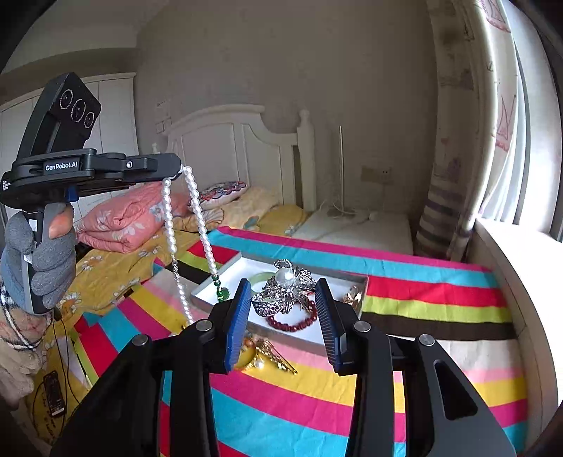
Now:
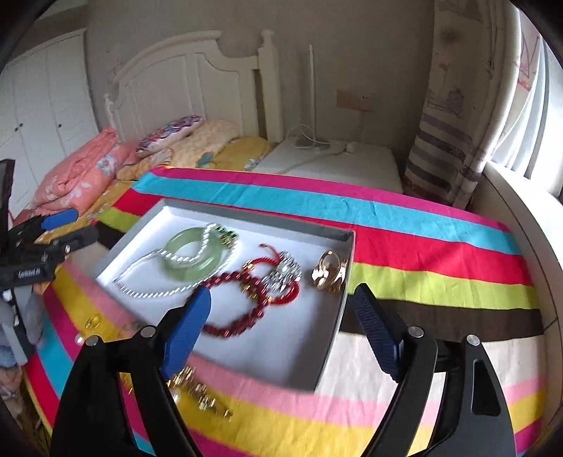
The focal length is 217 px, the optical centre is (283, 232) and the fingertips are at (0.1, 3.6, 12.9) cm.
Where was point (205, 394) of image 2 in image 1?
[281, 361]
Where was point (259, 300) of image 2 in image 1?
[314, 311]
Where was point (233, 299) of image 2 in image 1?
[298, 312]
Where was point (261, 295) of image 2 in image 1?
[315, 308]
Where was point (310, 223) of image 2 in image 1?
[341, 273]
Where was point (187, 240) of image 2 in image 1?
[261, 279]
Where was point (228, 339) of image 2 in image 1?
[296, 332]
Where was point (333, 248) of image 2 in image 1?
[355, 286]
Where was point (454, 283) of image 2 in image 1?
[433, 306]
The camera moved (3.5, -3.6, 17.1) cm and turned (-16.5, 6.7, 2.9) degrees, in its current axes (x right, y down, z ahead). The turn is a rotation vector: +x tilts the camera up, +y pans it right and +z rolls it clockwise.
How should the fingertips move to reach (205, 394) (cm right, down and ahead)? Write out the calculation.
In image 1: (281, 361)
Lens distortion: too large to triangulate
Depth by eye ~ 13.6 cm
Right of the camera ~ -6.5 cm
Down from the camera ~ 13.7 cm
From the fingertips = (right, down, depth) - fingertips = (-6.5, 13.7, 13.6) - (0.1, 3.6, 12.9) = (-6.6, 10.1, 0.7) cm
If I closed now, would that point be between the fingertips? no
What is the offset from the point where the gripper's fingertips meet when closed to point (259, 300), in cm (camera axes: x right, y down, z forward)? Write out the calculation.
In image 1: (314, 311)
Lens distortion: too large to triangulate
Depth by eye ~ 19.2 cm
Right of the camera ~ -2.2 cm
Down from the camera ~ 6.2 cm
From the fingertips = (right, down, depth) - fingertips = (-2.2, 6.2, 19.2) - (0.1, 3.6, 12.9) = (-2.3, 2.6, 6.3) cm
If I closed now, would that point be between the fingertips? no
